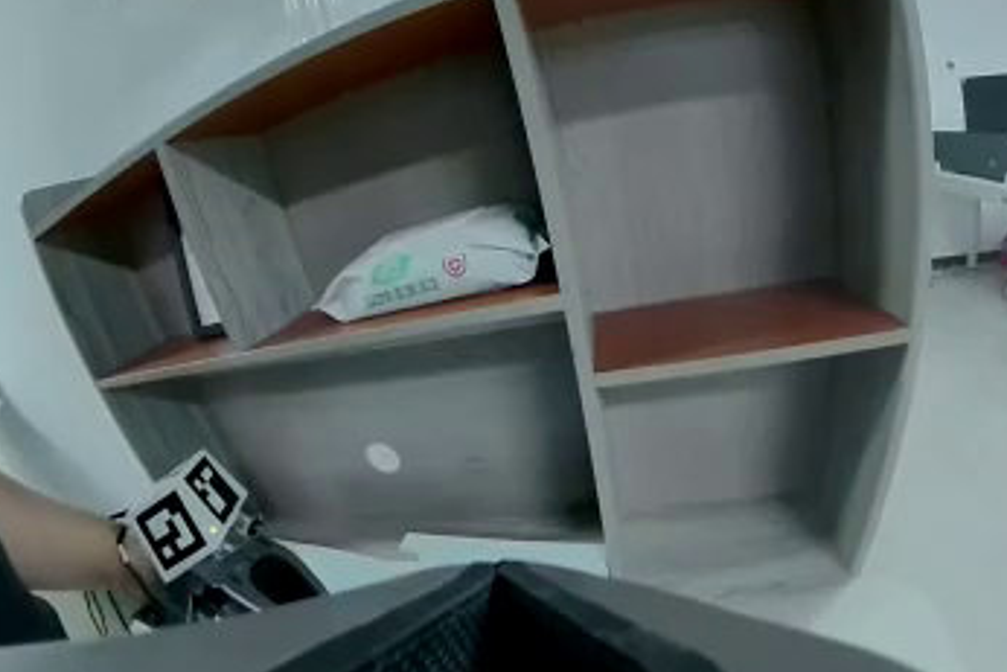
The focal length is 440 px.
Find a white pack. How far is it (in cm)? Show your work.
Location: (420, 266)
Opposite edges: (421, 225), (438, 305)
Size in pixels = √((438 − 421)² + (305 − 225)²) = 82 px
Real size ≈ 6.5 cm
Depth = focal length × real size ÷ size in pixels = 440 × 6.5 ÷ 82 = 34.9 cm
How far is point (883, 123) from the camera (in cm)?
23.5
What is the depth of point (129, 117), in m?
0.428
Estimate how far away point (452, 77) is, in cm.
36.4
